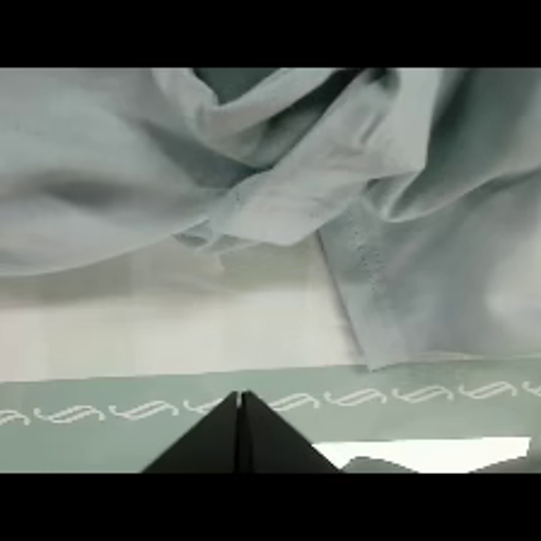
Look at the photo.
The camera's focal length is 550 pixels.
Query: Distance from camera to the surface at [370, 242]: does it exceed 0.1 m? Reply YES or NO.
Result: YES.
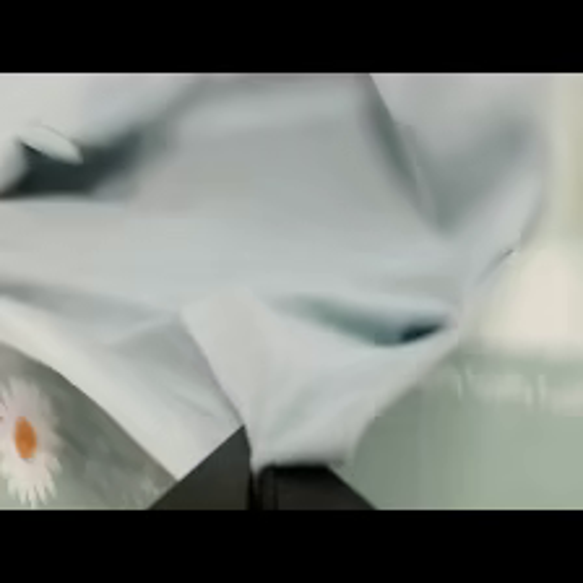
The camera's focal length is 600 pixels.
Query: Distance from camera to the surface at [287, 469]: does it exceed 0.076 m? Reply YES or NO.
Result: YES.
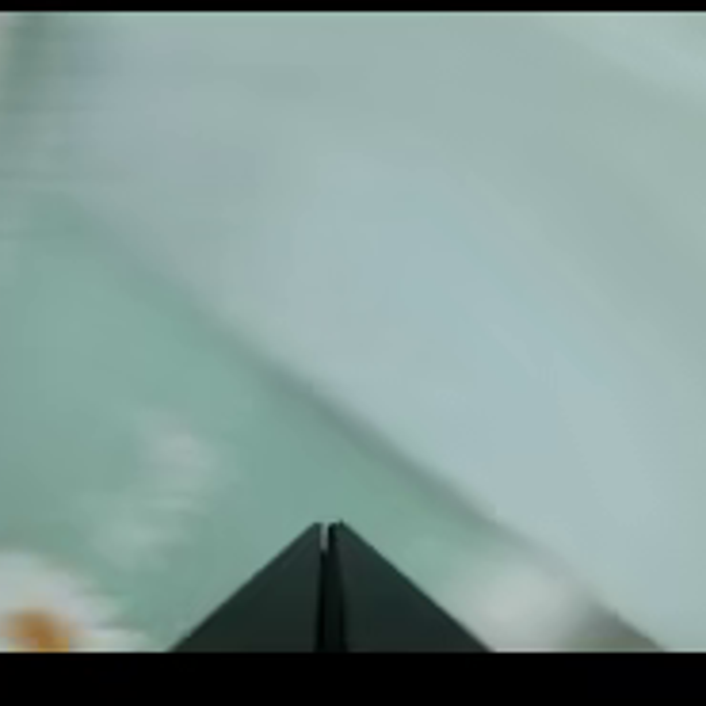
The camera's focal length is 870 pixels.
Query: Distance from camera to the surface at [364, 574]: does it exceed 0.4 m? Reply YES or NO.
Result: NO.
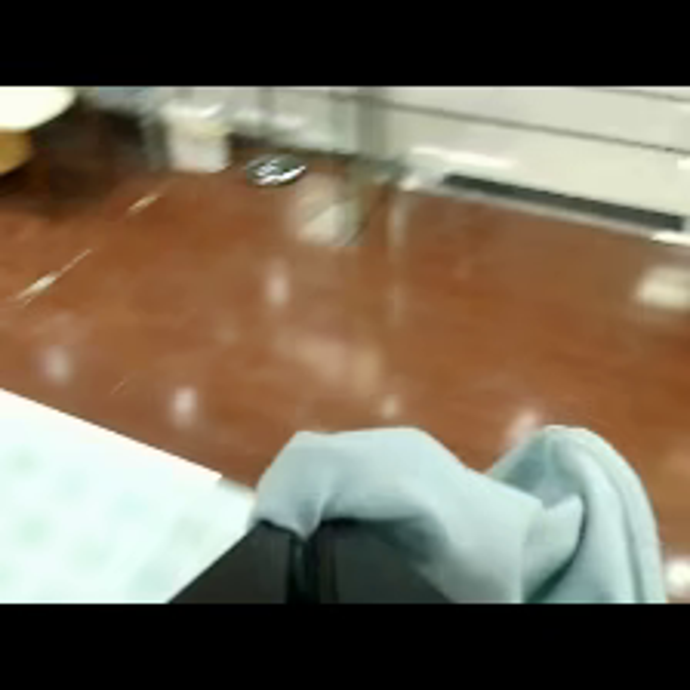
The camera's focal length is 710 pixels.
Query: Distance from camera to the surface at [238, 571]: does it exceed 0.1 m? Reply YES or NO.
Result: YES.
